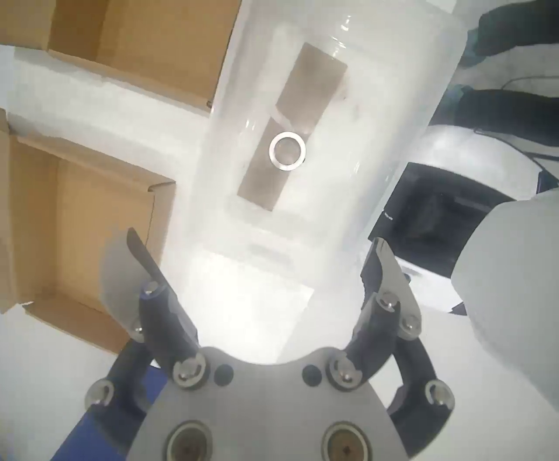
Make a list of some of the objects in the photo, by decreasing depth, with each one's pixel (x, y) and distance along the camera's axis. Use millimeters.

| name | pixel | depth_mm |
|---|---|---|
| blue object | [470, 58] | 716 |
| black and white device | [453, 177] | 606 |
| brown cardboard strip | [97, 328] | 375 |
| open cardboard box | [62, 201] | 343 |
| white ring | [293, 135] | 279 |
| translucent plastic bin | [316, 119] | 278 |
| brown cardboard strip | [135, 177] | 267 |
| brown cardboard strip | [315, 77] | 264 |
| open cardboard box | [175, 49] | 259 |
| brown cardboard strip | [165, 90] | 216 |
| black and white device | [167, 396] | 55 |

